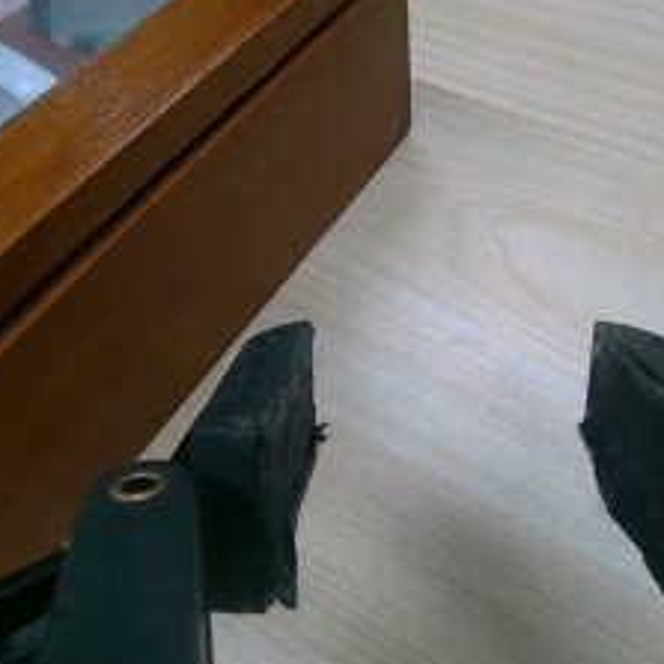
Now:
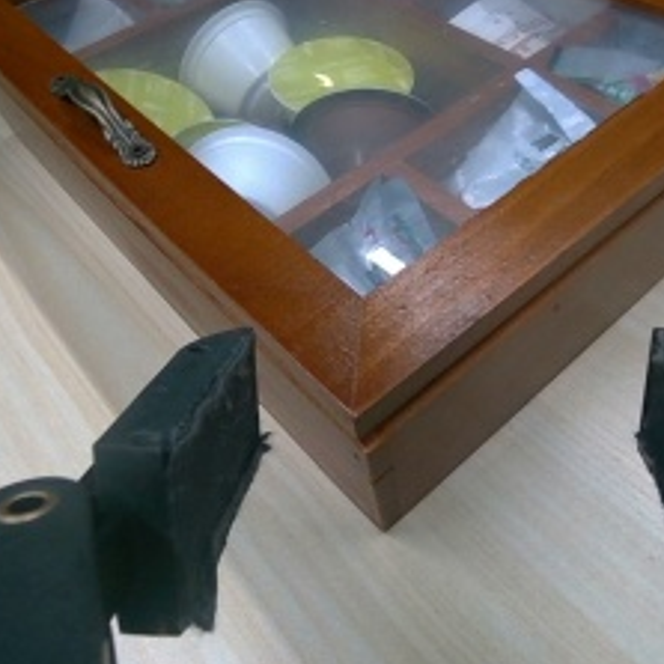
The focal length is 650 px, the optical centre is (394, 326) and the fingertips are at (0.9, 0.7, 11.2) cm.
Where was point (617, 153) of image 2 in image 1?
[38, 149]
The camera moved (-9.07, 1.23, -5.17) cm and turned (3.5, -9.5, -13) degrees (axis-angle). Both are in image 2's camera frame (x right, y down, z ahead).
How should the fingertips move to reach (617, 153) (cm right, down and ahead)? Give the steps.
Same point in image 1: (38, 149)
Lens distortion: small
With the camera's turn undone = (38, 149) rotated by (-3.5, 9.5, 13) degrees = (211, 144)
Disparity in x = 211 − 617 = -406 px
Pixels from centre = 211 − 394 = -183 px
Depth = (focal length × move right − pixels from centre × move ahead) / disparity = (650 × (-9.07) − (-183) × (-5.17)) / (-406) = (-5895.5 − 946.11) / (-406) = -6841.61 / (-406) = 16.9 cm
Right of the camera = (x − centre x) × depth / focal length = (617 − 394) × 16.9 / 650 = 5.8 cm
Down from the camera = (y − centre y) × depth / focal length = (153 − 326) × 16.9 / 650 = -4.5 cm
From the fingertips = (right, down, depth) − fingertips = (5.8, -4.5, 16.9) − (0.9, 0.7, 11.2) = (4.9, -5.2, 5.7) cm
If I closed now, would that point be between the fingertips? no
